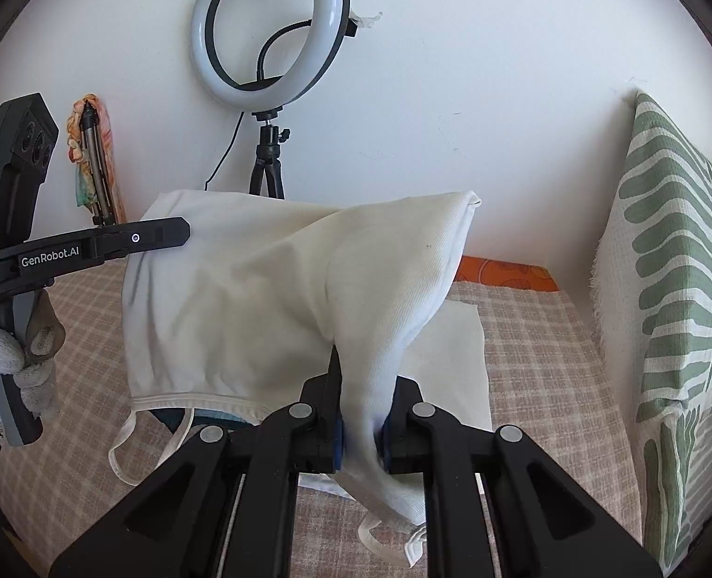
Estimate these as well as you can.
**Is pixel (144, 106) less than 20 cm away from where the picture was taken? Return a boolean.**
false

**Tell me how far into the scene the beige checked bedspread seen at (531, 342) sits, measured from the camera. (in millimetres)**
roughly 324 mm

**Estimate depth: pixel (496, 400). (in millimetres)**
roughly 265 mm

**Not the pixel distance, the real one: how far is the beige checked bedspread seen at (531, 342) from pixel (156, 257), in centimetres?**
roughly 40.8 cm

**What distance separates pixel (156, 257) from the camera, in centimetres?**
roughly 15.0 cm

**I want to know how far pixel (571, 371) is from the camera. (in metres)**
roughly 0.284 m

